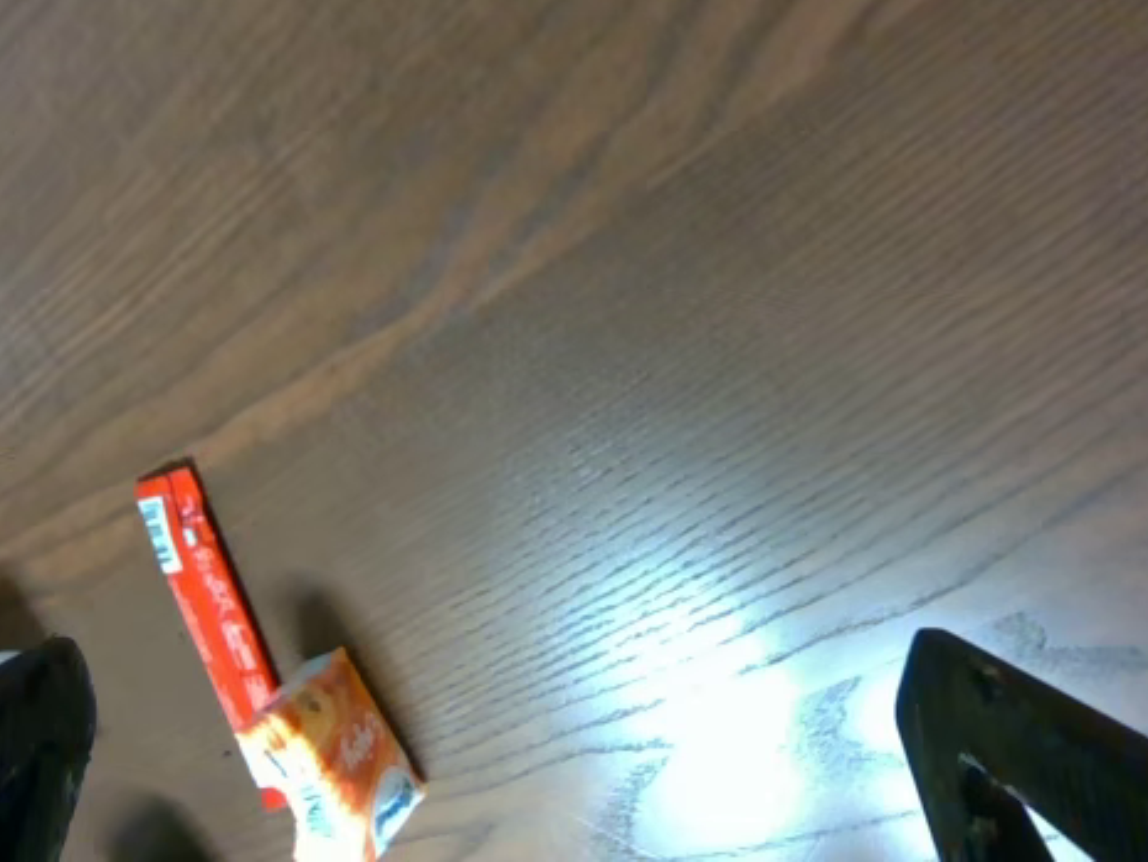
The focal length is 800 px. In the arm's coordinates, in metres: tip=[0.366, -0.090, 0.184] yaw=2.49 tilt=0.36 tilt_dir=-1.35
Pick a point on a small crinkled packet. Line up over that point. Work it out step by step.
Small crinkled packet: pixel (322, 749)
Spot straight below the gripper: (642, 409)
Error right in the picture ≈ -0.108 m
Error up in the picture ≈ -0.127 m
Picture right, in the arm's axes = (cos(yaw), sin(yaw)) = (cos(2.49), sin(2.49)) = (-0.795, 0.606)
Picture up, in the arm's axes = (-sin(yaw), cos(yaw)) = (-0.606, -0.795)
Move = error right * picture right + error up * picture up = -0.108 * (-0.795, 0.606) + (-0.127) * (-0.606, -0.795) = (0.163, 0.036) m
Target = tip + move = (0.366, -0.090) + (0.163, 0.036) = (0.529, -0.054) m
Distance to move = sqrt(0.163^2 + 0.036^2) = 0.167 m
Lined up to begin with (within 0.02 m)? 0.167 >= 0.02, so no
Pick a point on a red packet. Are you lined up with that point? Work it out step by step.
Red packet: pixel (188, 552)
Spot straight below the gripper: (642, 409)
Error right in the picture ≈ -0.185 m
Error up in the picture ≈ -0.071 m
Picture right, in the arm's axes = (cos(yaw), sin(yaw)) = (cos(2.49), sin(2.49)) = (-0.795, 0.606)
Picture up, in the arm's axes = (-sin(yaw), cos(yaw)) = (-0.606, -0.795)
Move = error right * picture right + error up * picture up = -0.185 * (-0.795, 0.606) + (-0.071) * (-0.606, -0.795) = (0.190, -0.056) m
Target = tip + move = (0.366, -0.090) + (0.190, -0.056) = (0.556, -0.146) m
Distance to move = sqrt(0.190^2 + (-0.056)^2) = 0.198 m
Lined up (within 0.02 m)? 0.198 >= 0.02, so no
